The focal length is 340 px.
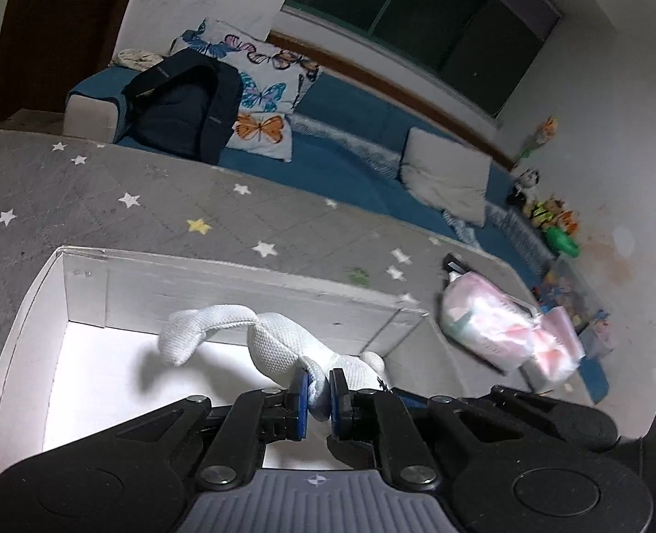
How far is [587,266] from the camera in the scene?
5.558 feet

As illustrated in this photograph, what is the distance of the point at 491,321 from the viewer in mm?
367

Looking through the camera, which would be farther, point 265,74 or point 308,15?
point 308,15

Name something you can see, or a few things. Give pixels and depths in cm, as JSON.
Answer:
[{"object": "blue sofa", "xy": [339, 154], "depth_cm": 168.0}, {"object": "open white box", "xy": [86, 292], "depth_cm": 17.4}, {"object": "dark backpack", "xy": [183, 103], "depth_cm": 96.0}, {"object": "grey star carpet", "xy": [132, 200], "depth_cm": 31.5}, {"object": "white plush toy", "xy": [270, 343], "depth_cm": 15.9}]

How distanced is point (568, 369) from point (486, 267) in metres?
0.290

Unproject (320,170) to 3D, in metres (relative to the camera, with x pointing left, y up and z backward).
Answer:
(0.032, 0.423, -1.460)

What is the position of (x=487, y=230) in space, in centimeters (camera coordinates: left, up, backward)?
(-99.6, 23.6, -196.6)

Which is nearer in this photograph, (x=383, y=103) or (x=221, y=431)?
(x=221, y=431)

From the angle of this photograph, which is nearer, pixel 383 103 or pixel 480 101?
pixel 383 103

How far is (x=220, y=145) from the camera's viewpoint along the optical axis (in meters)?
1.074

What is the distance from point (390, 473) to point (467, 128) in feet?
9.063

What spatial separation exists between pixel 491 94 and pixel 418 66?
79.7cm

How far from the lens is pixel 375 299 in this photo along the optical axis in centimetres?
25.7

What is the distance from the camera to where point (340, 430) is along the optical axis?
9.8 centimetres

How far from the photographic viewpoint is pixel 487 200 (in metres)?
2.132

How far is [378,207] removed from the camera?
1.448 meters

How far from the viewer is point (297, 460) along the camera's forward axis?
0.197 meters

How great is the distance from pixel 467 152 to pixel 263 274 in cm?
198.7
